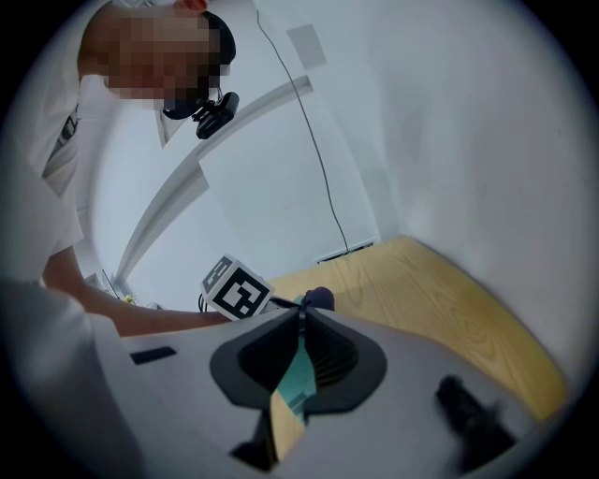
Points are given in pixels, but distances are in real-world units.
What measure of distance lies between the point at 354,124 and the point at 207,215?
3.119 ft

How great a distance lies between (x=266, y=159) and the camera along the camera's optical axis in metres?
0.583

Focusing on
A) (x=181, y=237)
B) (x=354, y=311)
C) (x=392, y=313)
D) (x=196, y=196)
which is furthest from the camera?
(x=181, y=237)

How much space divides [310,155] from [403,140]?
0.370m

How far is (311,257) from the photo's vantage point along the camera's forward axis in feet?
2.362

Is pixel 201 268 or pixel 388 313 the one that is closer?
pixel 388 313

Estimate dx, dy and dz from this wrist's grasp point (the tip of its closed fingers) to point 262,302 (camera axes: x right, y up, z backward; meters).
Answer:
(-0.042, -0.031, -0.061)

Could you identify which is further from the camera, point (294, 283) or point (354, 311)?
point (294, 283)

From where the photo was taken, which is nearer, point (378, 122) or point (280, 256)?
point (378, 122)

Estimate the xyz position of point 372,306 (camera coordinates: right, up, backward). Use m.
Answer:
(0.158, -0.155, -0.279)

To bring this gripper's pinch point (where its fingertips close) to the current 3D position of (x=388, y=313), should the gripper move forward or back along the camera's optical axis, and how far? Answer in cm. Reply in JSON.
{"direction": "forward", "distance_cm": 13.5}

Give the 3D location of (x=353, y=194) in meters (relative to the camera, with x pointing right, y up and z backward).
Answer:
(0.230, 0.191, -0.592)

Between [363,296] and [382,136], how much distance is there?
1.666ft

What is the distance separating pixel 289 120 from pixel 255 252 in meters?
0.669

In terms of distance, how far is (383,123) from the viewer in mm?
338

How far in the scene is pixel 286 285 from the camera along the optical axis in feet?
1.654

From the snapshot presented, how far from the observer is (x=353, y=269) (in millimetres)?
431

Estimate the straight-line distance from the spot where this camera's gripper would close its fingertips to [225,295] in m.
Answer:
0.093

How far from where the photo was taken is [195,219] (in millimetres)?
844

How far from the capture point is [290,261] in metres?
0.741

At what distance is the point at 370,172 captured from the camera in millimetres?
501

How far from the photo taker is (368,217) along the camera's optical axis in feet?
2.024

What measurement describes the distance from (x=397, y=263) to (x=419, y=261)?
0.211 ft

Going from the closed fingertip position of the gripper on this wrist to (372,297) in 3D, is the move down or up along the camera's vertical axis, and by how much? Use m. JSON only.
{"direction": "down", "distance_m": 0.091}

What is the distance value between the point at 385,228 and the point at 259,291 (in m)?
0.582

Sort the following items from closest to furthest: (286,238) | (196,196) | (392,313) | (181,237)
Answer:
(392,313)
(286,238)
(196,196)
(181,237)

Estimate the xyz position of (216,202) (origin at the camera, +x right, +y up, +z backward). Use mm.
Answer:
(-521, 214, -784)
